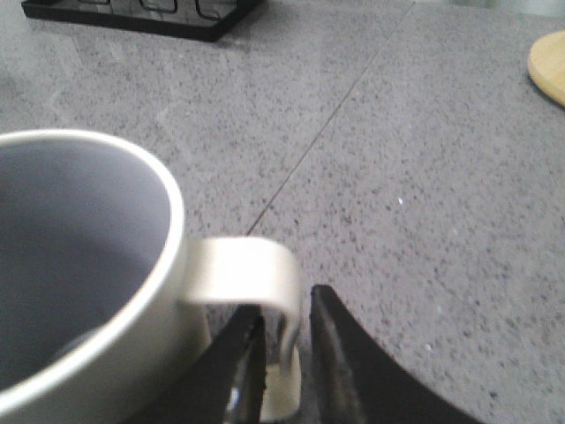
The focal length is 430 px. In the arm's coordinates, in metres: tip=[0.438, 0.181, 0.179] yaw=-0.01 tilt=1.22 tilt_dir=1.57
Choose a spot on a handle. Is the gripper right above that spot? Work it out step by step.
Handle: at (243, 269)
Going straight down, the gripper lands at: (291, 321)
Error right in the image ≈ -0.010 m
Error up in the image ≈ -0.004 m
Image right, in the arm's axes = (cos(yaw), sin(yaw)) = (cos(-0.01), sin(-0.01)) = (1.000, -0.010)
Image up, in the arm's axes = (-sin(yaw), cos(yaw)) = (0.010, 1.000)
Move = error right · image right + error up · image up = -0.010 · (1.000, -0.010) + (-0.004) · (0.010, 1.000) = (-0.010, -0.004) m
Goal = tip + move = (0.438, 0.181) + (-0.010, -0.004) = (0.428, 0.177) m
Distance to move = √((-0.010)² + (-0.004)²) = 0.011 m
Lined up (within 0.02 m)? 0.011 < 0.02, so yes
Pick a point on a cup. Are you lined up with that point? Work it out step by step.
Cup: at (89, 266)
Going straight down, the gripper lands at: (291, 321)
Error right in the image ≈ -0.067 m
Error up in the image ≈ 0.029 m
Image right, in the arm's axes = (cos(yaw), sin(yaw)) = (cos(-0.01), sin(-0.01)) = (1.000, -0.010)
Image up, in the arm's axes = (-sin(yaw), cos(yaw)) = (0.010, 1.000)
Move = error right · image right + error up · image up = -0.067 · (1.000, -0.010) + 0.029 · (0.010, 1.000) = (-0.067, 0.030) m
Goal = tip + move = (0.438, 0.181) + (-0.067, 0.030) = (0.371, 0.211) m
Distance to move = √((-0.067)² + 0.030²) = 0.073 m
Lined up (within 0.02 m)? 0.073 ≥ 0.02, so no
